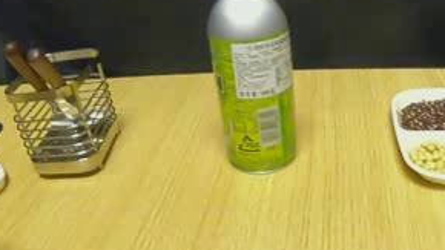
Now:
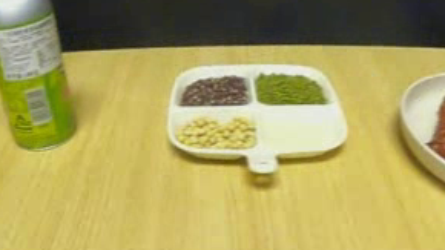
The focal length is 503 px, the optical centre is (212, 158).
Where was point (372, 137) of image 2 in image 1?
out of view
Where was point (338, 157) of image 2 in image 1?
out of view
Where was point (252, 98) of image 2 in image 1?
out of view
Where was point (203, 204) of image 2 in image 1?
out of view
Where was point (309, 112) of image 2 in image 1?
out of view
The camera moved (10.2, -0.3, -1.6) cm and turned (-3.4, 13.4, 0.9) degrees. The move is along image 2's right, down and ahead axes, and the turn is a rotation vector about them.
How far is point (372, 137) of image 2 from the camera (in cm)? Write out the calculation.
Match in image 1: out of view, so can't triangulate
Estimated depth ≈ 45.5 cm
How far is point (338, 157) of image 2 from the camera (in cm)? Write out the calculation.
Match in image 1: out of view, so can't triangulate
Estimated depth ≈ 43.2 cm
